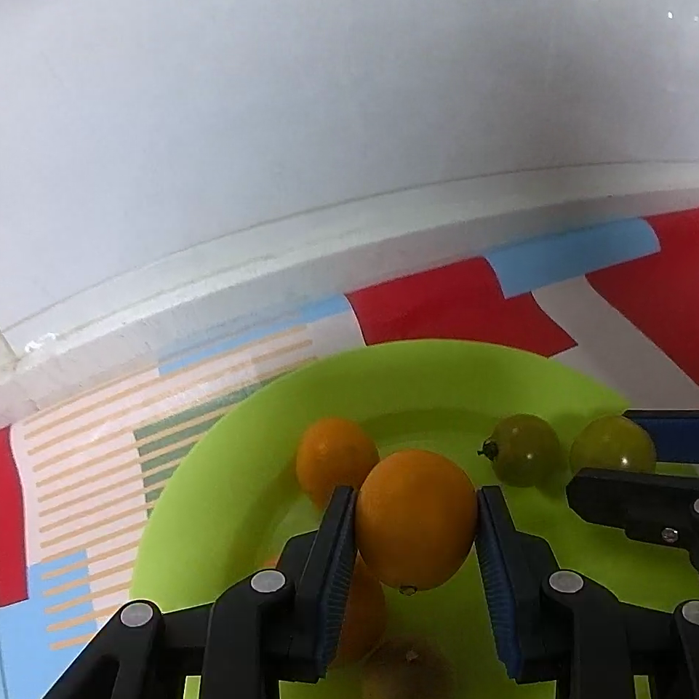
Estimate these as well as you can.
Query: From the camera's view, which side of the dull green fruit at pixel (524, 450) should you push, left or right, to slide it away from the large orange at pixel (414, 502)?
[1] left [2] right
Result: 1
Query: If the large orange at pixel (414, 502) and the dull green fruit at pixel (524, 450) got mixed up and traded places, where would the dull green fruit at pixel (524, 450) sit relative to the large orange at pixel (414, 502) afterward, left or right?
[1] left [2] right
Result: 1
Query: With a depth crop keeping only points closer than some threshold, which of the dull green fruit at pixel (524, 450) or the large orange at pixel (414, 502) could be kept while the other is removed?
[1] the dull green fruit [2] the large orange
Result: 2
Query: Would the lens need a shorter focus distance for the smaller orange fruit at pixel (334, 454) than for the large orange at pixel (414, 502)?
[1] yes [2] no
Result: 2
